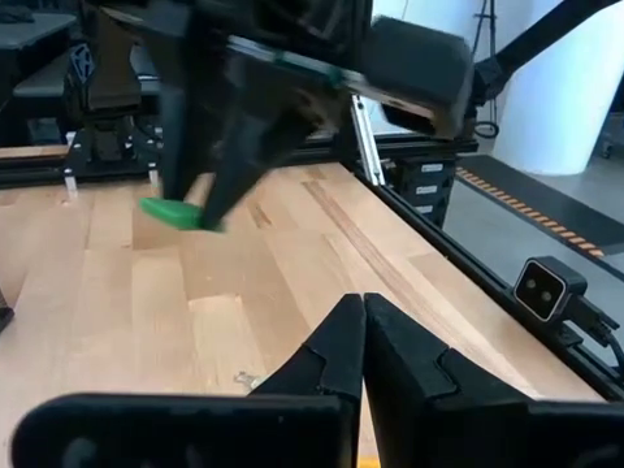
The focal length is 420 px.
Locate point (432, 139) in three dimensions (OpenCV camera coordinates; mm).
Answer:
(225, -176, 780)

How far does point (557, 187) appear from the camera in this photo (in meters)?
2.814

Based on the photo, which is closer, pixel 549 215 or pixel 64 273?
pixel 64 273

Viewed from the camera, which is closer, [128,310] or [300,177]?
[128,310]

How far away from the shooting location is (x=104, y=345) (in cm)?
33.3

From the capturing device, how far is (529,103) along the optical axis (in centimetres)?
285.8

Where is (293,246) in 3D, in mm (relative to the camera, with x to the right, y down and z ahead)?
(-21, 14, 475)

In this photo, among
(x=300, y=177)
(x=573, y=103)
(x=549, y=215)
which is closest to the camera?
(x=300, y=177)

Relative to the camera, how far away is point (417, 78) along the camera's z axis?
14.2 centimetres

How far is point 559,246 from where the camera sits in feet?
6.922

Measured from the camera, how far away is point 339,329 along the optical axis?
0.080 metres

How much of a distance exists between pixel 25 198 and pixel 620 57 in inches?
131.39

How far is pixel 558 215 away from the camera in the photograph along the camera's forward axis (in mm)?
2439

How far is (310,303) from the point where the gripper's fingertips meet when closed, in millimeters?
284

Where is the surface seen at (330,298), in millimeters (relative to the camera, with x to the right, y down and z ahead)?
(18, 61, 398)

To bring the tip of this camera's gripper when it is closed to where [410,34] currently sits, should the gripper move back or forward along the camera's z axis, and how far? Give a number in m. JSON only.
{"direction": "forward", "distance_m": 0.035}

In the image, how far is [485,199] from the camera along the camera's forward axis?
258.3 cm

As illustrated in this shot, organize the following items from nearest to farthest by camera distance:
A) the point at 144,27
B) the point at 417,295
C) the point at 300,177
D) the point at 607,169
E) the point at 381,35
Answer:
the point at 381,35 < the point at 144,27 < the point at 417,295 < the point at 300,177 < the point at 607,169

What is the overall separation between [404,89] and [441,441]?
0.121 m

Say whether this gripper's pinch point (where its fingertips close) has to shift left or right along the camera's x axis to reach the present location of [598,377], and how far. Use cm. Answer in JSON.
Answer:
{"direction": "right", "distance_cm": 21.2}

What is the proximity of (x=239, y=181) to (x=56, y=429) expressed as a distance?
6.14 inches

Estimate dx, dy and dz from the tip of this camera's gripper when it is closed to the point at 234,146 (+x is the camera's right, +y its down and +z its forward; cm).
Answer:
(-4.6, -5.7, 7.1)

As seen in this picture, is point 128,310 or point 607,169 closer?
point 128,310

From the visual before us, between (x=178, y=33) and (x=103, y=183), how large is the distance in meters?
0.483

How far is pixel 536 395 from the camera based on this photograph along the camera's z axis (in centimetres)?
30.7

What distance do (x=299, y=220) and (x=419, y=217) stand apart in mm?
158

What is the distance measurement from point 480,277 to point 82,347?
0.372 m
